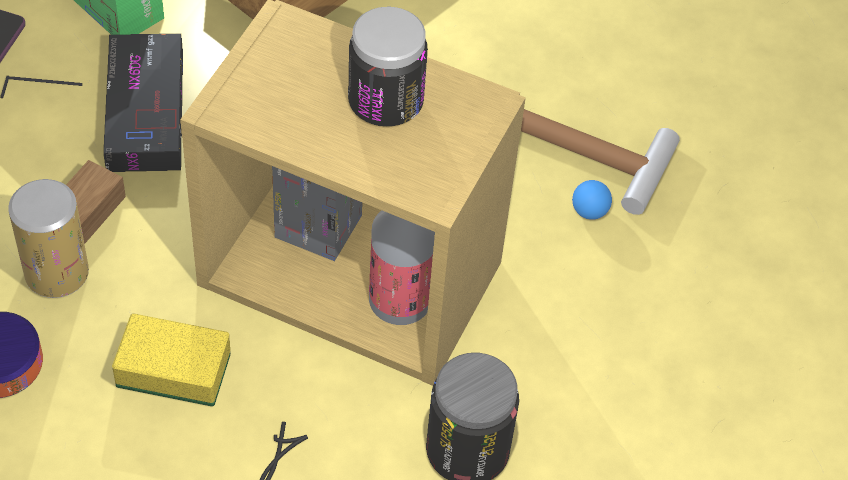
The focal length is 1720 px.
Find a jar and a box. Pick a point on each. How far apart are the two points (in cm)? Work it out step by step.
Jar: pixel (472, 417), depth: about 157.7 cm
Box: pixel (144, 103), depth: about 189.2 cm
Gap in the image plane: about 47.0 cm
Depth gap = 189.2 - 157.7 = 31.5 cm
Straight-line distance = sqrt(gap in the image plane^2 + depth gap^2) = sqrt(47.0^2 + 31.5^2) = 56.6 cm
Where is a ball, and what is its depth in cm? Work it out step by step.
Position in the image: (592, 199)
Edge pixels: (572, 200), (611, 200)
Size in pixels = 611 - 572 = 39 px
Actual size: about 4.2 cm
Depth = focal length * actual size / size in pixels = 1720 * 4.2 / 39 = 185.2 cm
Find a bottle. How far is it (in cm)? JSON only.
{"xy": [400, 269], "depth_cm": 168.2}
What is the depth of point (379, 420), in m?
1.711
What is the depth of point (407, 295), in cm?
171.9
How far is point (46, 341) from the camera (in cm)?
174.6
